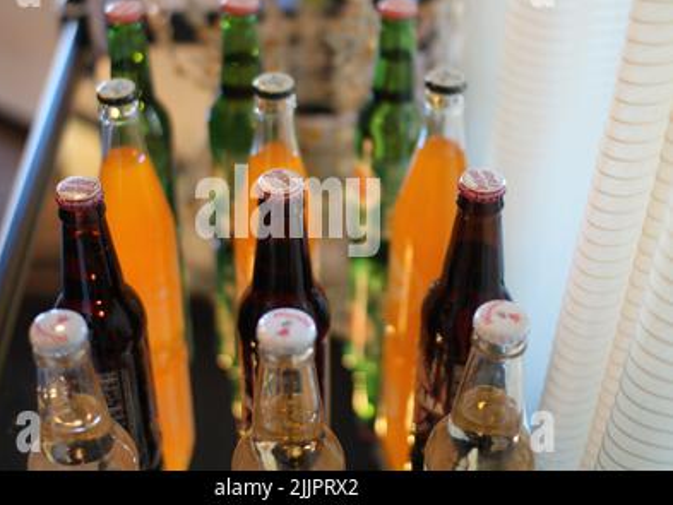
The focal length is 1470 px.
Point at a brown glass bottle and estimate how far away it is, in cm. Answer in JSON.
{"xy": [459, 298], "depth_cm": 78.5}
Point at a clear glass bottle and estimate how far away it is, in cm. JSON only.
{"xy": [149, 261], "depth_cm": 86.1}
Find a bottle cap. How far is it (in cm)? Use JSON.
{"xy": [286, 332], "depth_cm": 67.9}
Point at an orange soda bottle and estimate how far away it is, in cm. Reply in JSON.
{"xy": [420, 254], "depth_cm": 86.8}
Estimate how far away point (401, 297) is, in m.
0.89
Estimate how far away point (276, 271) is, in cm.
77.2
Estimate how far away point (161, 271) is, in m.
0.87
